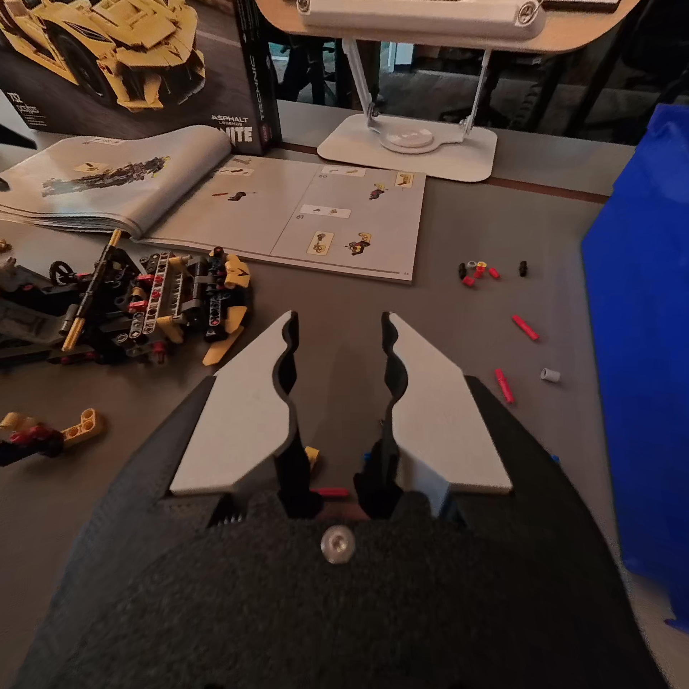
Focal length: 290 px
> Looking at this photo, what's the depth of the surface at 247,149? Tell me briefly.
From the viewpoint of this photo, the surface at 247,149 is 38.4 centimetres away.
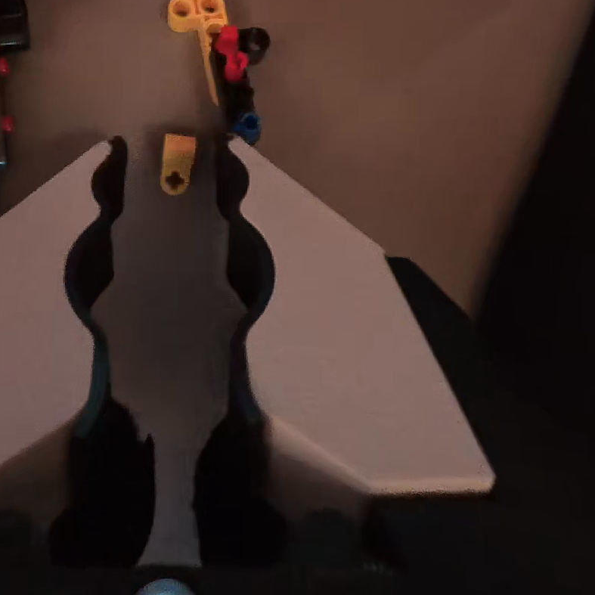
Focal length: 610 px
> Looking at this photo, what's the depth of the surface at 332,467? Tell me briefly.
From the viewpoint of this photo, the surface at 332,467 is 7.1 centimetres away.
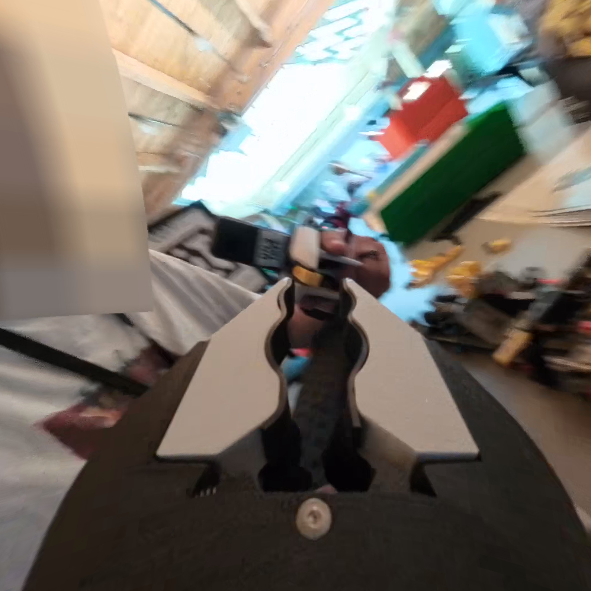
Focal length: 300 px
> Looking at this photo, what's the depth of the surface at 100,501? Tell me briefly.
From the viewpoint of this photo, the surface at 100,501 is 5.6 centimetres away.
